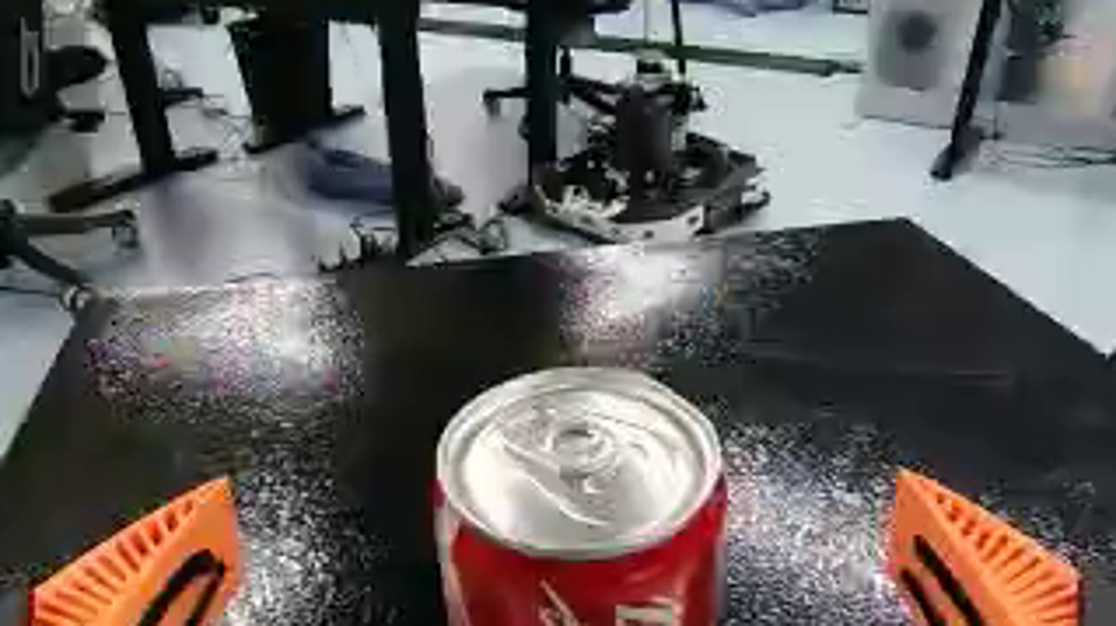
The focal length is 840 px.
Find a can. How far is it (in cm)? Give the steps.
Position in the image: (582, 477)
Edges: (449, 622), (715, 622)
Size in the image = 715 - 449 = 266 px
Real size ≈ 5.1 cm
Depth = focal length * real size / size in the image = 840 * 5.1 / 266 = 16.1 cm
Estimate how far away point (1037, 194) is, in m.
2.755
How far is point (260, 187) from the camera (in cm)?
277.0
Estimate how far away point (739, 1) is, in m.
5.541
